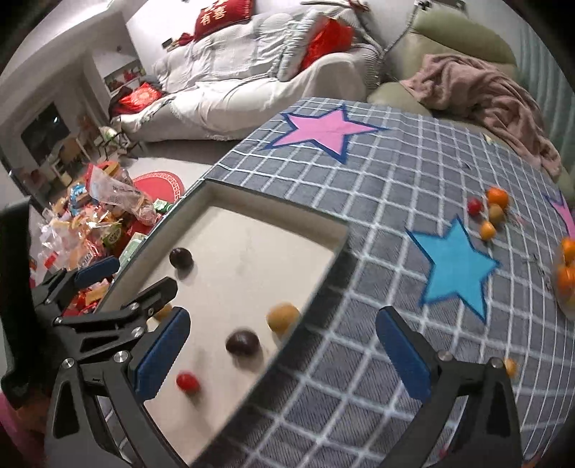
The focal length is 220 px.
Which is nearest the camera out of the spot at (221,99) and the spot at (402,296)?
Going with the spot at (402,296).
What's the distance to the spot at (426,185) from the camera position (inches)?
Estimated at 9.8 in.
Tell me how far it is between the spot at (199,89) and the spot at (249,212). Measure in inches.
Somewhere around 61.9 in.
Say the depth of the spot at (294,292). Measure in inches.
Its depth is about 8.0 in.
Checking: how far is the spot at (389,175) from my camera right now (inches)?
Estimated at 10.7 in.
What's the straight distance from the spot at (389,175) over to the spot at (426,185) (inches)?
The distance is about 2.2 in.
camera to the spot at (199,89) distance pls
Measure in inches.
I'd estimate 48.8 in.
